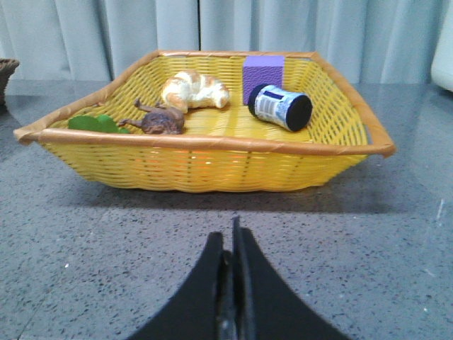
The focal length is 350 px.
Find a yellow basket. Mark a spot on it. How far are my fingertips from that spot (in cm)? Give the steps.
Where the fingertips would meet: pixel (233, 257), depth ~ 11.7 cm
Yellow basket: pixel (227, 150), depth ~ 25.7 cm
Ahead = object depth - fingertip depth = 25.7 - 11.7 = 14.0 cm
Right of the fingertips ~ -0.1 cm
Down from the fingertips ~ -4.0 cm
Total distance = sqrt(ahead**2 + right**2 + down**2) = sqrt(14.0**2 + (-0.1)**2 + (-4.0)**2) = 14.6 cm
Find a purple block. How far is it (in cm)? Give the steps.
Pixel: (260, 69)
Opposite edges: (243, 80), (282, 80)
Apparent size = 282 - 243 = 39 px
Actual size ~ 5.7 cm
Distance from the camera = focal length * actual size / apparent size = 350 * 5.7 / 39 = 51.2 cm
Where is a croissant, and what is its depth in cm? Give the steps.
Pixel: (189, 88)
Opposite edges: (161, 94), (225, 85)
Apparent size = sqrt((225 - 161)**2 + (94 - 85)**2) = 65 px
Actual size ~ 9.5 cm
Distance from the camera = focal length * actual size / apparent size = 350 * 9.5 / 65 = 51.2 cm
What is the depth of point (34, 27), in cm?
72.1
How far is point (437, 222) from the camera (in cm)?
27.8
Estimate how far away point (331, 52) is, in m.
0.71
